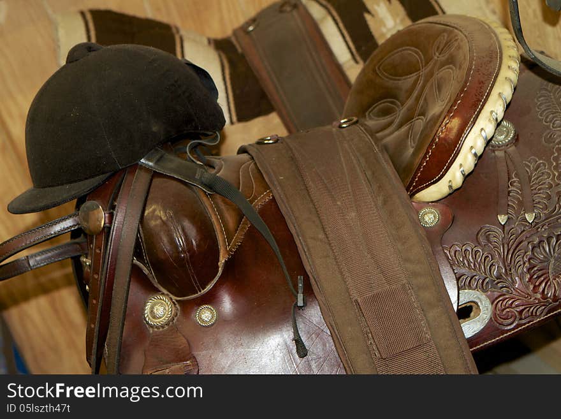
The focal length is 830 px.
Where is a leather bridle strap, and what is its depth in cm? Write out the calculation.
Pixel: (122, 257)
Edges: (109, 372), (136, 167)
Apparent size = √((136 - 109)² + (372 - 167)²) = 207 px
Real size ≈ 24.3 cm
Depth = focal length × real size / apparent size = 830 × 24.3 / 207 = 97.4 cm
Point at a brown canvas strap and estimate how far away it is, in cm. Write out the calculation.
Pixel: (364, 254)
Edges: (299, 133), (429, 372)
Apparent size = √((429 - 299)² + (372 - 133)²) = 272 px
Real size ≈ 31.4 cm
Depth = focal length × real size / apparent size = 830 × 31.4 / 272 = 95.8 cm
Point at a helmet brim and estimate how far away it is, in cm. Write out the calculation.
Pixel: (53, 196)
Edges: (7, 208), (111, 174)
Apparent size = √((111 - 7)² + (208 - 174)²) = 109 px
Real size ≈ 13.2 cm
Depth = focal length × real size / apparent size = 830 × 13.2 / 109 = 100.5 cm
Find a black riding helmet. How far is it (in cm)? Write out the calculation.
Pixel: (109, 117)
Edges: (7, 207), (199, 67)
Apparent size = √((199 - 7)² + (207 - 67)²) = 238 px
Real size ≈ 28.3 cm
Depth = focal length × real size / apparent size = 830 × 28.3 / 238 = 98.7 cm
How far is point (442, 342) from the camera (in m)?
0.94
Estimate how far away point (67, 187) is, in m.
1.01
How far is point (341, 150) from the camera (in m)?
1.04
